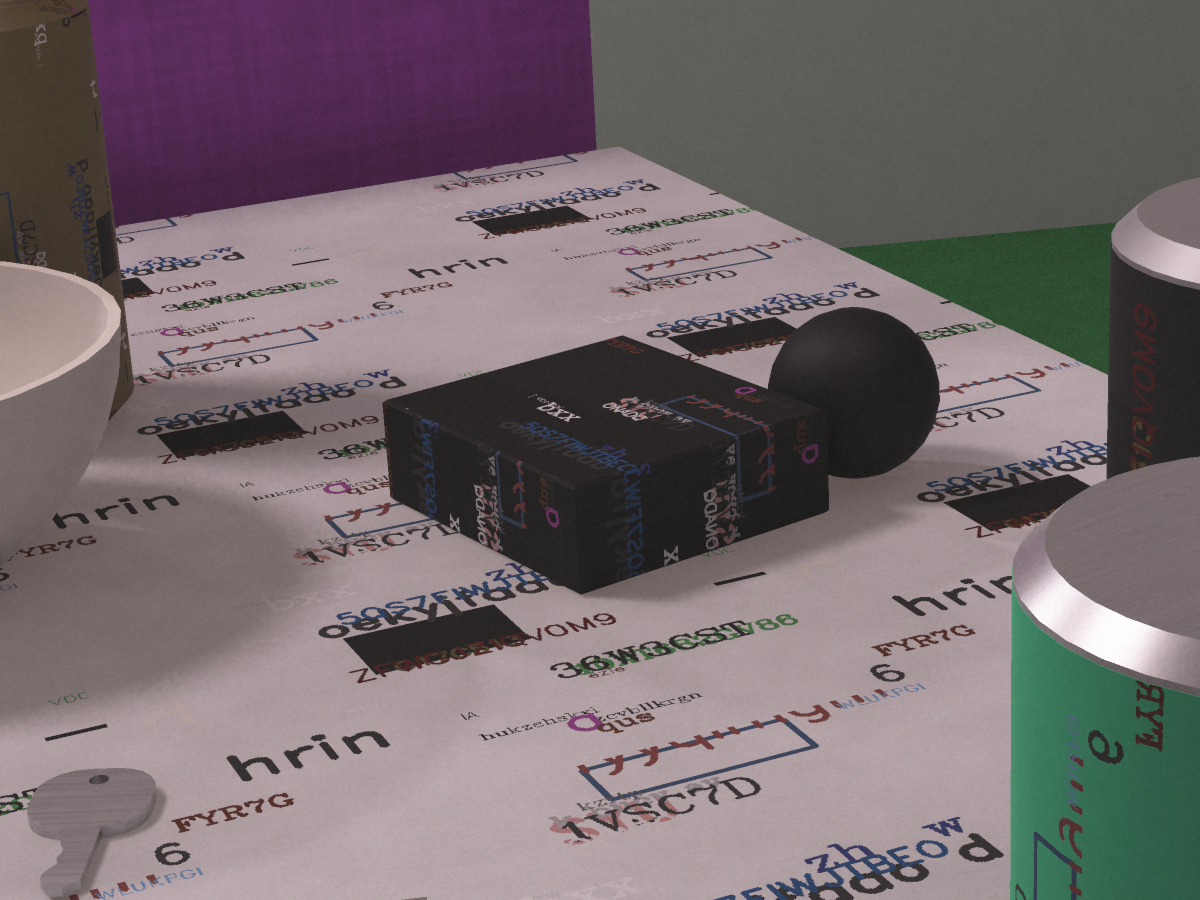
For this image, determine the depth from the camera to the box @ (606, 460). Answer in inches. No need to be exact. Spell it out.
Twenty-four inches.
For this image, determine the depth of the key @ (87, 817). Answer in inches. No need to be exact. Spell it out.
Twenty inches.
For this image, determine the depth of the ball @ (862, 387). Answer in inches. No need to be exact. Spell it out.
Twenty-five inches.
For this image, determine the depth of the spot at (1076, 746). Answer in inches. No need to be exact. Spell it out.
Twelve inches.
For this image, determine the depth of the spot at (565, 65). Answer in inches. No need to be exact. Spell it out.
Forty-one inches.
